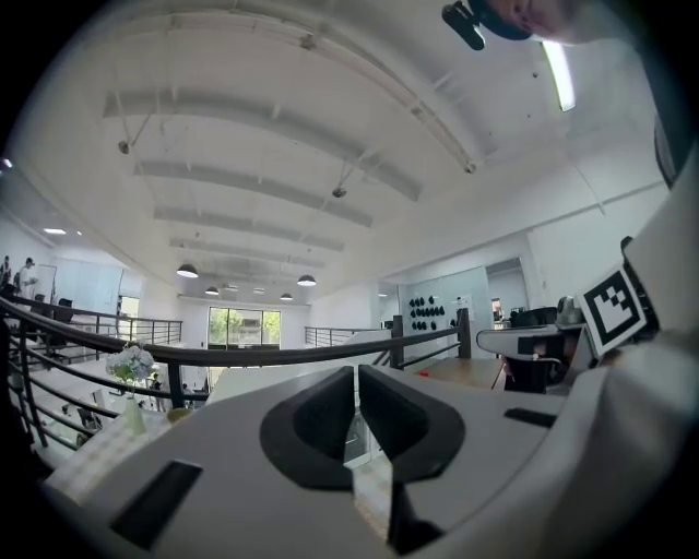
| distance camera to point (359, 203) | 11.2 feet |
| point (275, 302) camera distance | 20.7 feet |
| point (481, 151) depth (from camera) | 5.4 feet |
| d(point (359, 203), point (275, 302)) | 16.6 feet |
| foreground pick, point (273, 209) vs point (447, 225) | point (447, 225) |
